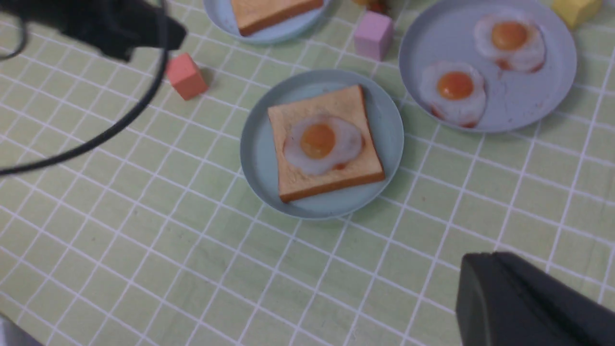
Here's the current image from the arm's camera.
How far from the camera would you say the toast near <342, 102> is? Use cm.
around 50.0cm

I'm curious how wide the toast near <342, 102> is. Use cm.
around 10.9cm

